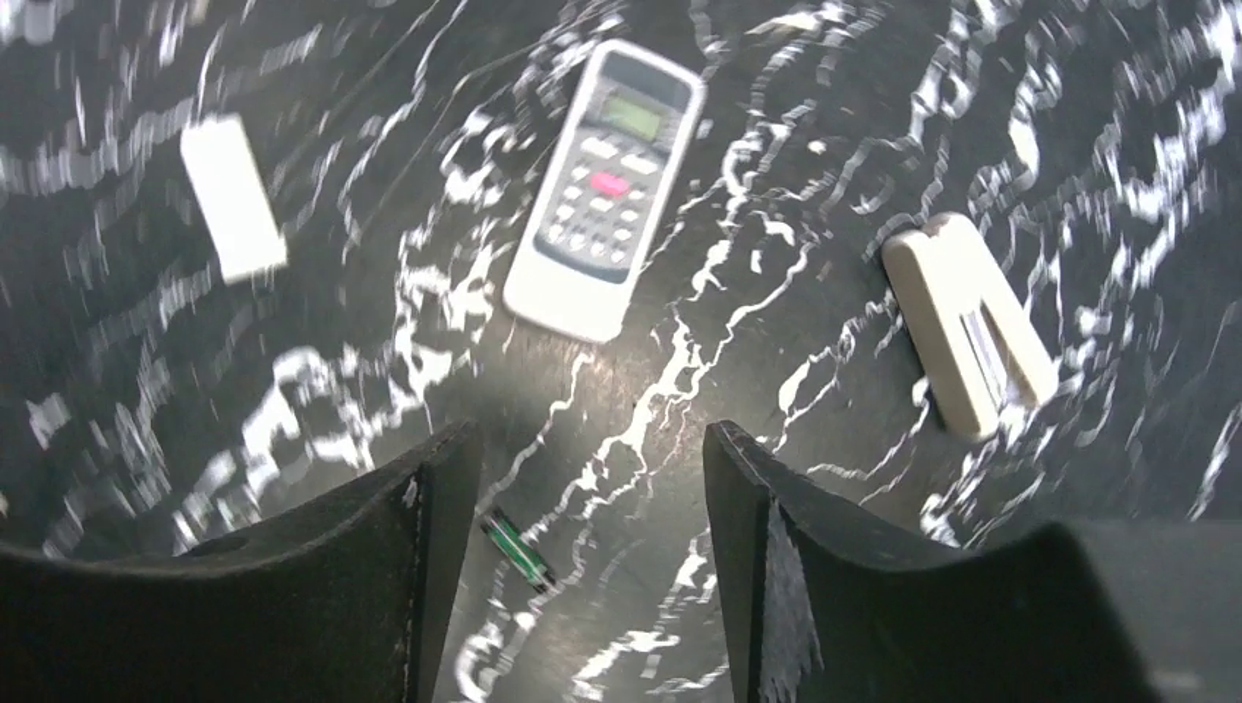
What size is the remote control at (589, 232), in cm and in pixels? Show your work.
Physical size ≈ 13.4 cm
Endpoints: (553, 328), (657, 55)
Size in pixels = √((657 - 553)² + (328 - 55)²) = 292 px
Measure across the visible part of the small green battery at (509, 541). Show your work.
Physical size ≈ 4.5 cm
Endpoints: (487, 515), (550, 588)
Size in pixels = √((550 - 487)² + (588 - 515)²) = 96 px
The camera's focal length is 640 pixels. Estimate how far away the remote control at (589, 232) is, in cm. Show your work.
Distance from the camera = focal length · physical size / size in pixels = 640 · 13.4 / 292 = 29.4 cm
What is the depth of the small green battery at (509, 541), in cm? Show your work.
Distance from the camera = focal length · physical size / size in pixels = 640 · 4.5 / 96 = 30.0 cm
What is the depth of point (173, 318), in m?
0.27
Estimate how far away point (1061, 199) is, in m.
0.34
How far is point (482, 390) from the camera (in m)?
0.29
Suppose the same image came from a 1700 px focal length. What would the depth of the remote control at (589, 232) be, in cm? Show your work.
Distance from the camera = focal length · physical size / size in pixels = 1700 · 13.4 / 292 = 78.0 cm
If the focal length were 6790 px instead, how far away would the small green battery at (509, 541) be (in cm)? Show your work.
Distance from the camera = focal length · physical size / size in pixels = 6790 · 4.5 / 96 = 318.3 cm
